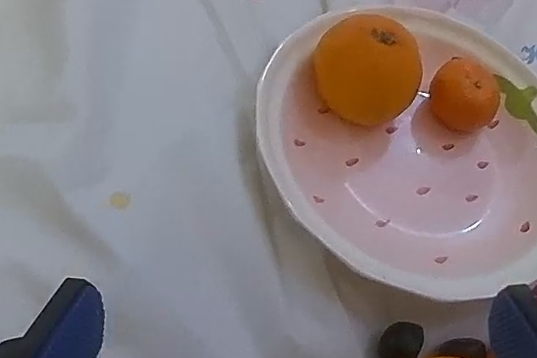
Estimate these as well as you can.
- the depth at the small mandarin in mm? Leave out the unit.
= 298
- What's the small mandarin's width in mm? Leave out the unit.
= 44
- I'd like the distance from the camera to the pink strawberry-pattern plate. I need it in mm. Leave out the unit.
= 292
